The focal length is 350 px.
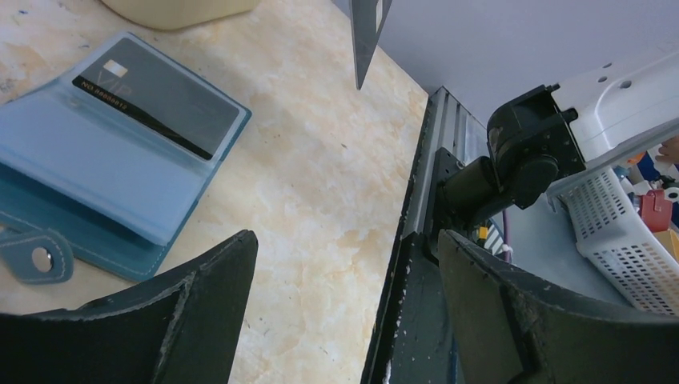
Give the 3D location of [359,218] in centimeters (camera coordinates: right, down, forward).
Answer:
(1.3, 2.3, 30.8)

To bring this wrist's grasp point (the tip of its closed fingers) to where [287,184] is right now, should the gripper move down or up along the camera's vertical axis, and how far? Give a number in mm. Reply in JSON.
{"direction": "up", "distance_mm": 25}

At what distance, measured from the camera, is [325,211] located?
11.23 inches

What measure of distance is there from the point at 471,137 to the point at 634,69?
313 mm

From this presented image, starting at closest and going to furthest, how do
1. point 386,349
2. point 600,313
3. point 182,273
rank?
point 600,313 < point 182,273 < point 386,349

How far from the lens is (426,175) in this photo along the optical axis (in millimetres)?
418

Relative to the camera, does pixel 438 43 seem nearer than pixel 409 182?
No

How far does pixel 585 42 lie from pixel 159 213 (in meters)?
0.650

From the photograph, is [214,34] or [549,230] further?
[549,230]

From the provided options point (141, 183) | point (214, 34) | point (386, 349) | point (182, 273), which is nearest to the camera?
point (182, 273)

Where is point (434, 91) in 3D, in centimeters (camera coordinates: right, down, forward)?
(16.9, -19.0, 65.3)

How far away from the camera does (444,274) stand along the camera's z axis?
0.440ft

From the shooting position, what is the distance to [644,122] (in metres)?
0.279

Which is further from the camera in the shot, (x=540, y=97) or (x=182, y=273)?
(x=540, y=97)

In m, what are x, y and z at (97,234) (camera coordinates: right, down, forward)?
(-0.119, 0.021, 0.165)

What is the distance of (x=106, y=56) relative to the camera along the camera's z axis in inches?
8.34

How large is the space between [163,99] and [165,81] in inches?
0.62

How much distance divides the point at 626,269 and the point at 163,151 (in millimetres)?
714

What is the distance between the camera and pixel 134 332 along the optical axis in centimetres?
6.3

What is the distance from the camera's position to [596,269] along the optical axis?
2.051ft

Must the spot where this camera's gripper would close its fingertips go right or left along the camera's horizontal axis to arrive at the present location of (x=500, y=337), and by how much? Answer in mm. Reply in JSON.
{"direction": "right", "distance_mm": 39}

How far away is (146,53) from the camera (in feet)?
0.752

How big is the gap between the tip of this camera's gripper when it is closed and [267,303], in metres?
0.093

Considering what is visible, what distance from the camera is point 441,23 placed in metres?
0.580

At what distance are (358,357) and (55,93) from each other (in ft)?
0.787

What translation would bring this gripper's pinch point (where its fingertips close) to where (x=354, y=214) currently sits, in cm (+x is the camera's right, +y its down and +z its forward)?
(0.8, 0.0, 15.7)

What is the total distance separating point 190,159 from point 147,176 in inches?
1.26
